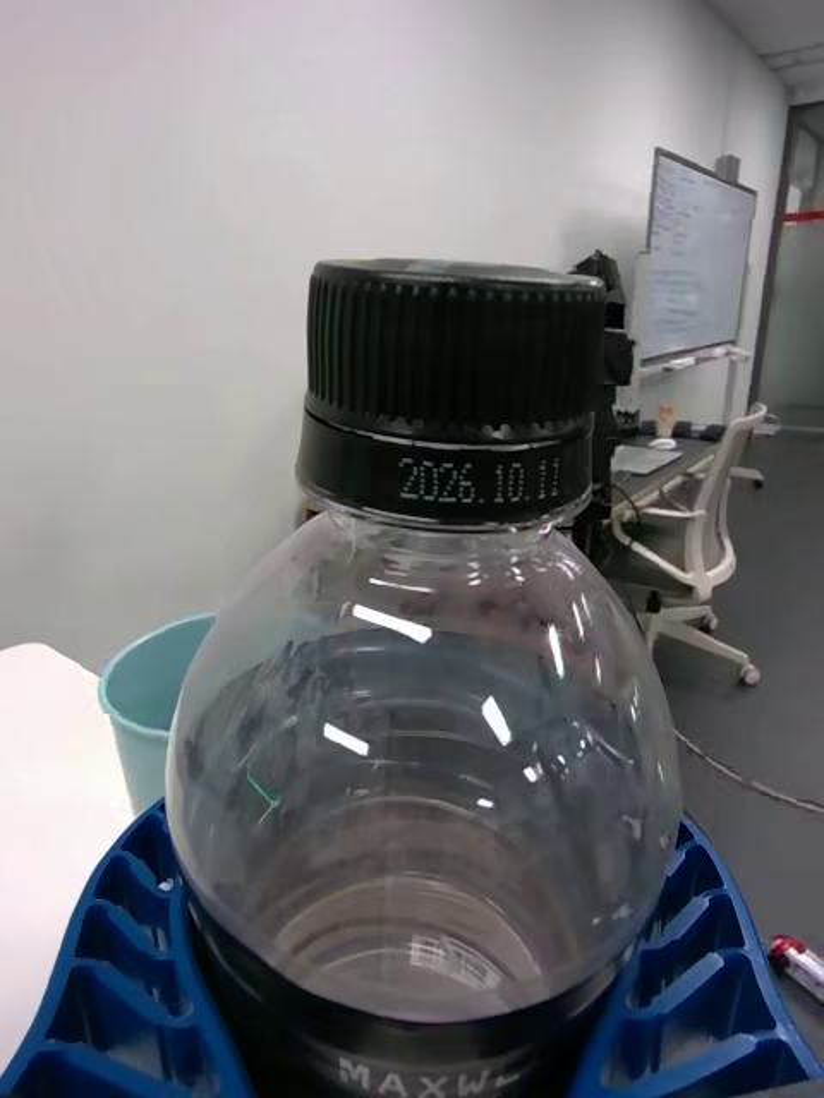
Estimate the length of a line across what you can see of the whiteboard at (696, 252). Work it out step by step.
Physical span: about 87.8 cm
Opposite edges: (683, 350), (707, 170)
Span in the image = sqrt((707 - 683)^2 + (350 - 170)^2) = 182 px
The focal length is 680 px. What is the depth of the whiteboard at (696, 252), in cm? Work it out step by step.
Distance from the camera = focal length * physical span / span in the image = 680 * 87.8 / 182 = 328.0 cm
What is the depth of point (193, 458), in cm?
170.3
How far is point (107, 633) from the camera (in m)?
1.625
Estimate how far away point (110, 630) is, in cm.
162.7
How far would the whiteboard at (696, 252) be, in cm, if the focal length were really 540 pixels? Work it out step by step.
Distance from the camera = focal length * physical span / span in the image = 540 * 87.8 / 182 = 260.5 cm
